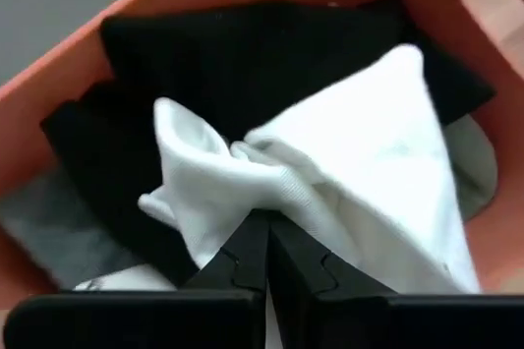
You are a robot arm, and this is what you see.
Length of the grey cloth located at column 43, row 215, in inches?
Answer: 1.5in
